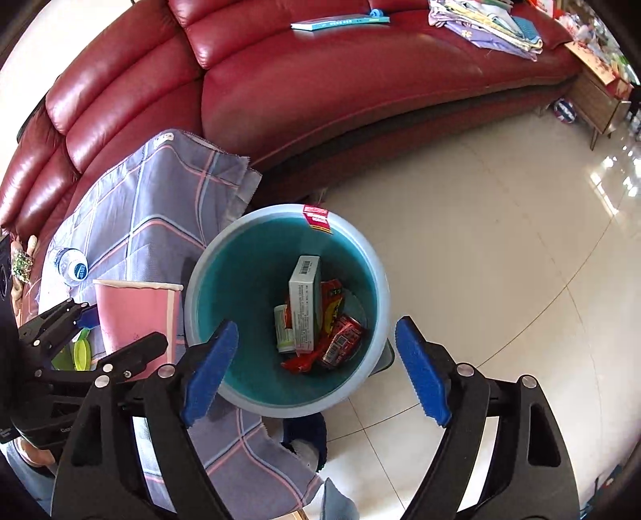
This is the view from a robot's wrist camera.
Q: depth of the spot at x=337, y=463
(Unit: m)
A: 0.497 metres.
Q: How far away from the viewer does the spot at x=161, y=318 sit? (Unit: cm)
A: 14.0 centimetres.
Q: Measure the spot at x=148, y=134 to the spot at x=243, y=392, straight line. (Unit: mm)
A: 713 millimetres.
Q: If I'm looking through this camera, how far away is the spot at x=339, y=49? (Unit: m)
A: 0.439 metres.
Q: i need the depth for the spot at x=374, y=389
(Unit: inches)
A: 22.0 inches.
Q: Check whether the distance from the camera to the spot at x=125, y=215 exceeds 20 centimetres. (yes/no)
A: Yes.
